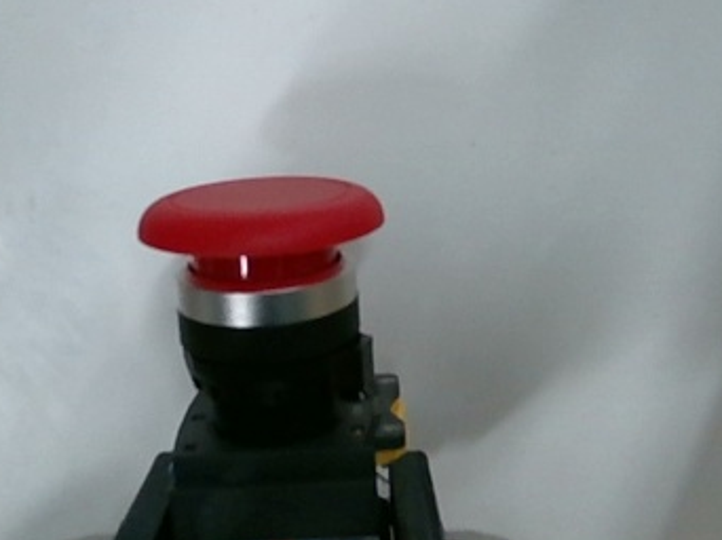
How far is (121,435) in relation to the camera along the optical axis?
19.6cm

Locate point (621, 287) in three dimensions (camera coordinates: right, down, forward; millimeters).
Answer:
(59, 4, 187)

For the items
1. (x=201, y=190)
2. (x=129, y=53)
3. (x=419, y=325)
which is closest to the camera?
(x=201, y=190)

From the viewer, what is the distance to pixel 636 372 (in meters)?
0.193

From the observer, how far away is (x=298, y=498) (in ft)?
0.438

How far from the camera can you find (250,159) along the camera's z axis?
175mm

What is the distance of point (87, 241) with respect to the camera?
0.592ft

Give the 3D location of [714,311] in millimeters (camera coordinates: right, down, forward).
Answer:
(80, 9, 188)

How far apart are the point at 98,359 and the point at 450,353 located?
0.267ft

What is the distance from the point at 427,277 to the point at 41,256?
87mm

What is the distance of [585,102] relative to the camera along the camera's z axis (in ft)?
0.573

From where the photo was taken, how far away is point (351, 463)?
0.133m

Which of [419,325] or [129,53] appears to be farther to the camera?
[419,325]

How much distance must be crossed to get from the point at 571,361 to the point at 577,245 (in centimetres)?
2.8

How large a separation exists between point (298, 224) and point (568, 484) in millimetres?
112

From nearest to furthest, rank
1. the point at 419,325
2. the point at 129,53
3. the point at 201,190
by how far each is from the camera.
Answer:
the point at 201,190 → the point at 129,53 → the point at 419,325

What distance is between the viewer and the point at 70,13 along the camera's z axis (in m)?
0.166

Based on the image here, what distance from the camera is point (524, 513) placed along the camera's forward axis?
0.673 ft

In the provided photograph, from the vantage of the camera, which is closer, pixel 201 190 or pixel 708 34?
pixel 201 190

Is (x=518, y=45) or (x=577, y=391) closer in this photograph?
(x=518, y=45)

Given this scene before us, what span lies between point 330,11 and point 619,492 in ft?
0.435

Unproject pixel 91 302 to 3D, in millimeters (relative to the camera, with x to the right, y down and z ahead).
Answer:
(-61, 7, 185)

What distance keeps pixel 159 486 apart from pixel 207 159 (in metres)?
0.068
